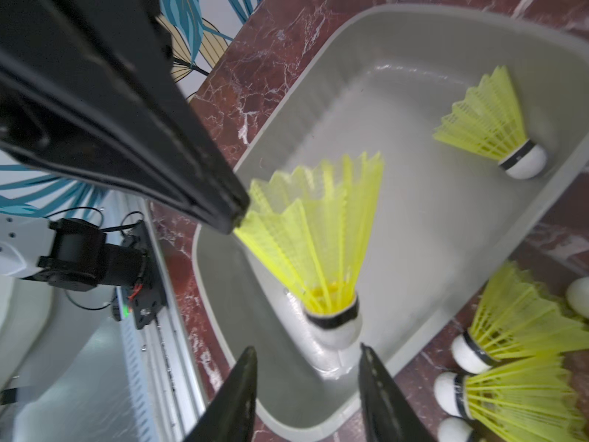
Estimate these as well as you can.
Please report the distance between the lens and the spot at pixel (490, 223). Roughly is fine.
20 centimetres

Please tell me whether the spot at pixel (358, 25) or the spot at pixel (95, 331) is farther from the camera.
the spot at pixel (95, 331)

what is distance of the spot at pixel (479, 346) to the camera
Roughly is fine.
17 centimetres

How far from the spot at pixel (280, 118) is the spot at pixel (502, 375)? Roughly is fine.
30 centimetres

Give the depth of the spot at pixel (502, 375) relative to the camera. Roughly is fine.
15 centimetres

